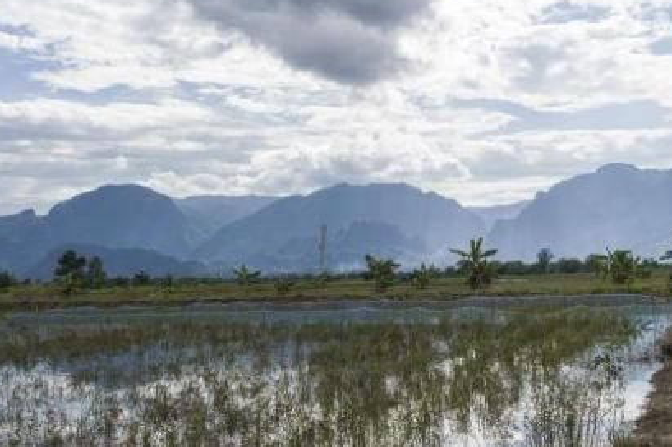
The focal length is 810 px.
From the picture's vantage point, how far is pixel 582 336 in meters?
23.1

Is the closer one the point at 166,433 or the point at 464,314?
the point at 166,433

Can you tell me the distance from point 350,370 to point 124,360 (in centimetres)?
726

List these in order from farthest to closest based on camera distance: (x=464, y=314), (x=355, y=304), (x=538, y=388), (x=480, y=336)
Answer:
(x=355, y=304) → (x=464, y=314) → (x=480, y=336) → (x=538, y=388)

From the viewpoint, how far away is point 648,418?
11.8 m

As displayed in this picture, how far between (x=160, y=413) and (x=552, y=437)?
6564mm

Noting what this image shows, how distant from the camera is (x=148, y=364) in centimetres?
2118

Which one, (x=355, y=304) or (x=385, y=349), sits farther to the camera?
(x=355, y=304)

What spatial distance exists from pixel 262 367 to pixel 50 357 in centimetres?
717

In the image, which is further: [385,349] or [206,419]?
[385,349]

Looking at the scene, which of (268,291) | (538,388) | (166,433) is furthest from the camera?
(268,291)

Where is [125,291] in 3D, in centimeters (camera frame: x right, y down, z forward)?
(-1479, 483, 5972)

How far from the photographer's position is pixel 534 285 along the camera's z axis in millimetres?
54211

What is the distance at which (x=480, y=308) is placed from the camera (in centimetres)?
3979

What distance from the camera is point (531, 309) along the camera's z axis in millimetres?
36093

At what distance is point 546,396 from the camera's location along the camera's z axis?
13.8 metres

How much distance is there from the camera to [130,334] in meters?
28.8

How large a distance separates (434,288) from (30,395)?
39563 millimetres

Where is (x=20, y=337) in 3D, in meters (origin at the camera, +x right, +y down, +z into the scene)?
(-10.69, 3.89, 29.14)

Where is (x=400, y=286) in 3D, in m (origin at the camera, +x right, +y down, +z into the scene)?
(4.46, 4.36, 55.81)

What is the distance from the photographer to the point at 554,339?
22.2 metres

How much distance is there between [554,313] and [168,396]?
20916 millimetres

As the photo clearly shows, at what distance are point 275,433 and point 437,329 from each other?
15.9 meters
